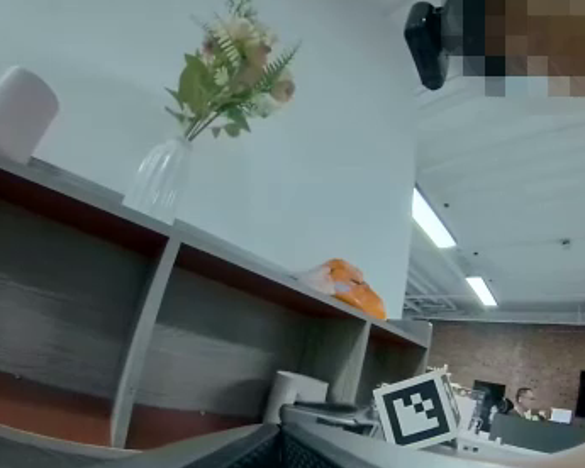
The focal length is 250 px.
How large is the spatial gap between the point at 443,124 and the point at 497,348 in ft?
12.264

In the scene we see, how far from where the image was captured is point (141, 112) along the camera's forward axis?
368 mm

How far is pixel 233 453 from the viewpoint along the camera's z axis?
66mm

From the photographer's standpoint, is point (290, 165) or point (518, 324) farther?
point (518, 324)

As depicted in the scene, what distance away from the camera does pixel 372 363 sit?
57.5 cm

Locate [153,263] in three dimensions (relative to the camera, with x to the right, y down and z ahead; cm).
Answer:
(-15.9, 2.9, 27.0)

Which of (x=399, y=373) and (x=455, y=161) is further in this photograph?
(x=455, y=161)

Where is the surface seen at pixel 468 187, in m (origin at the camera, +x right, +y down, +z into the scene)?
(1.649, -0.500, 2.208)

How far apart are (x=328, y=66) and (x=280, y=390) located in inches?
32.74

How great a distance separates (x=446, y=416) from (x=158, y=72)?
62.4 cm

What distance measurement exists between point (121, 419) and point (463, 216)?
3110mm

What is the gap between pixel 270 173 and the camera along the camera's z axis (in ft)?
1.635

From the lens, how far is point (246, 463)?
6.6 centimetres

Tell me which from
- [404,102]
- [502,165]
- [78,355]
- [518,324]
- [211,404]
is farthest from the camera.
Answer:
[518,324]

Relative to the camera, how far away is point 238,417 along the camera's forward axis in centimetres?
33.6

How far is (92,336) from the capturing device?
0.257 meters

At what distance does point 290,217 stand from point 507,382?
15.340 ft

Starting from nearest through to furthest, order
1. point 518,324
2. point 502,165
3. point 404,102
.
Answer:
point 404,102 < point 502,165 < point 518,324

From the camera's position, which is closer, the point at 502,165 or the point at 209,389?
the point at 209,389

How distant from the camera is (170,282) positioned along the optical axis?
0.341 meters

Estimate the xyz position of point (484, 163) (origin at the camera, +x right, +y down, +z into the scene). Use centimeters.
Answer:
(161.1, -66.3, 193.8)

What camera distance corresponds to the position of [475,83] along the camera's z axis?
1474 millimetres

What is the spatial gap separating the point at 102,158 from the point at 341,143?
53.9 centimetres
